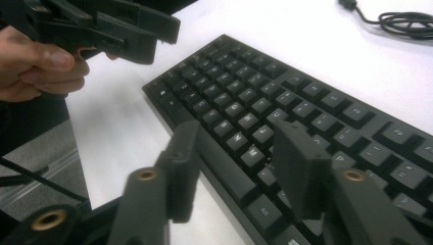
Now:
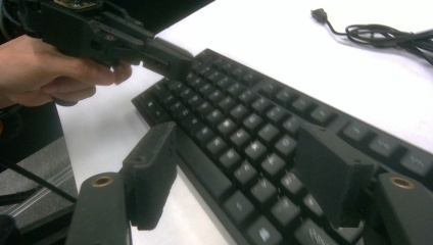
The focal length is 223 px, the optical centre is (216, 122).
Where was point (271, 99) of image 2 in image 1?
[296, 92]
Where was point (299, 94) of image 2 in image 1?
[329, 88]
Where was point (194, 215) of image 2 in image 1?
[211, 216]
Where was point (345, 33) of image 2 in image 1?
[378, 21]
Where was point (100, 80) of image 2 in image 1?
moved
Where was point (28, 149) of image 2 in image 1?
[33, 132]
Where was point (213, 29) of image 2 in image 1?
[229, 13]
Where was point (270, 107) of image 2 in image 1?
[296, 102]
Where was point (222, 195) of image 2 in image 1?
[244, 196]
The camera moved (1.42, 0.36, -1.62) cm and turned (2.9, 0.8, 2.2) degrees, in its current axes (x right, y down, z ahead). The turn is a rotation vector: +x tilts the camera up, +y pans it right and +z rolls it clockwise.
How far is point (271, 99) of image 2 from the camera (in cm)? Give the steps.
Match in image 1: (296, 92)
Lens distortion: small
Corrected for the turn = (296, 92) rotated by (-2.9, -0.8, -2.2) degrees = (291, 101)
Parallax in x = 291 - 271 = 20 px
Pixels from centre = 291 - 216 = 75 px
Depth = (focal length · move right - pixels from centre · move ahead) / parallax = (223 · 1.42 - 75 · (-1.62)) / 20 = (316.66 - (-121.5)) / 20 = 438.16 / 20 = 21.9 cm
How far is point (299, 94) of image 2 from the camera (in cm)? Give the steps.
Match in image 1: (329, 88)
Lens distortion: small
Corrected for the turn = (329, 88) rotated by (-2.9, -0.8, -2.2) degrees = (323, 95)
Parallax in x = 323 - 299 = 24 px
Pixels from centre = 323 - 216 = 107 px
Depth = (focal length · move right - pixels from centre · move ahead) / parallax = (223 · 1.42 - 107 · (-1.62)) / 24 = (316.66 - (-173.34)) / 24 = 490 / 24 = 20.4 cm
